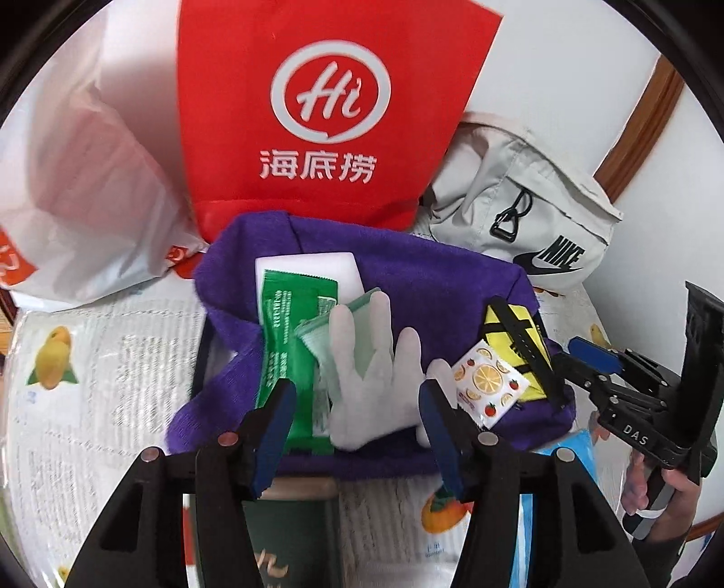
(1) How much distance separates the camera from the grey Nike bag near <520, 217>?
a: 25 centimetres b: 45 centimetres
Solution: a: 25 centimetres
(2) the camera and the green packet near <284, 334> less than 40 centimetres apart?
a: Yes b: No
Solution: a: Yes
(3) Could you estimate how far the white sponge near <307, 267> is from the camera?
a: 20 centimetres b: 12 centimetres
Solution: a: 20 centimetres
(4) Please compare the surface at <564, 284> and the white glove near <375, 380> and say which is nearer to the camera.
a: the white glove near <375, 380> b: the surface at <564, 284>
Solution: a: the white glove near <375, 380>
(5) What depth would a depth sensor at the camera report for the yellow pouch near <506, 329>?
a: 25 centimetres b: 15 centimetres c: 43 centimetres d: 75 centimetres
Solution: a: 25 centimetres
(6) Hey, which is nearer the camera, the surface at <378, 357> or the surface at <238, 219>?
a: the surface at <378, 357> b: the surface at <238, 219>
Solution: a: the surface at <378, 357>
